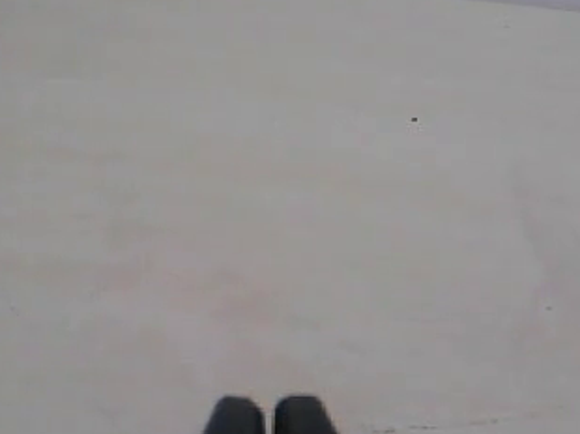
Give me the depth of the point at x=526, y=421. In this image, the depth of the point at x=526, y=421 is roughly 13.9 inches.
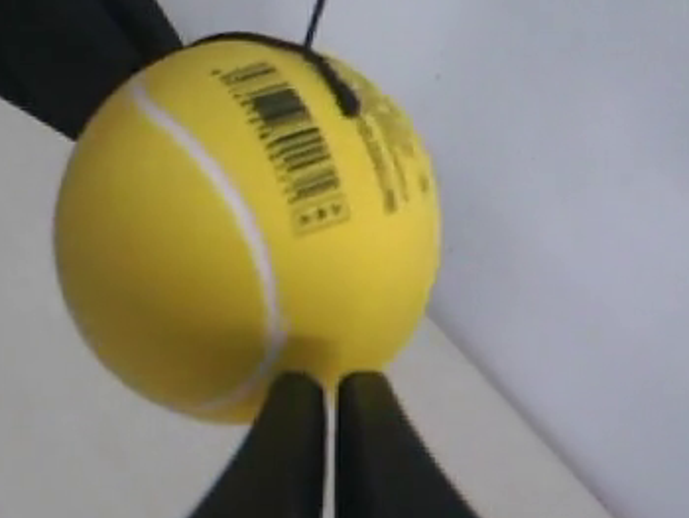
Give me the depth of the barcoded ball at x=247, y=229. In this image, the depth of the barcoded ball at x=247, y=229 is roughly 4.4 inches.
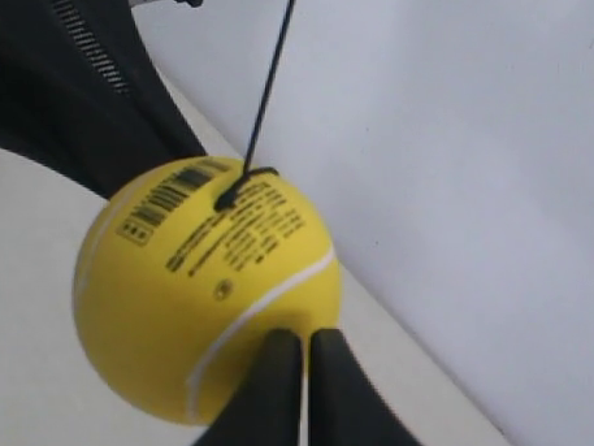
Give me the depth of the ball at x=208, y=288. In this image, the depth of the ball at x=208, y=288 is roughly 4.3 inches.
